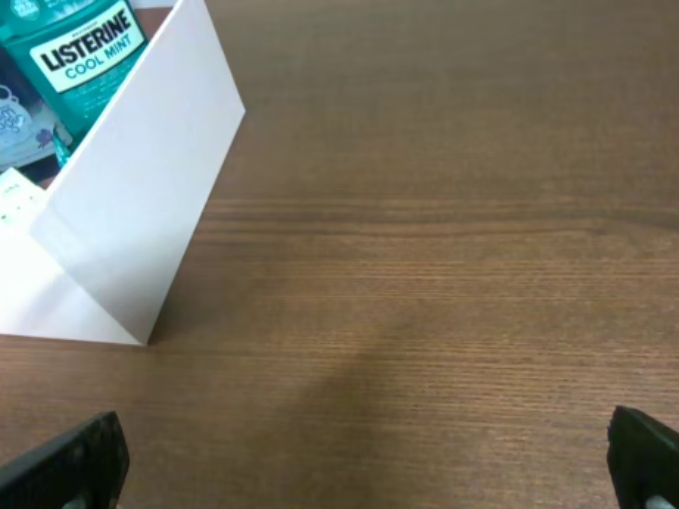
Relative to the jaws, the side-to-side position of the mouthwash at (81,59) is 15 centimeters to the left.
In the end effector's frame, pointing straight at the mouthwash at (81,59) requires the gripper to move up.
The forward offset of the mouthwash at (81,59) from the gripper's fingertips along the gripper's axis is 20 centimeters.
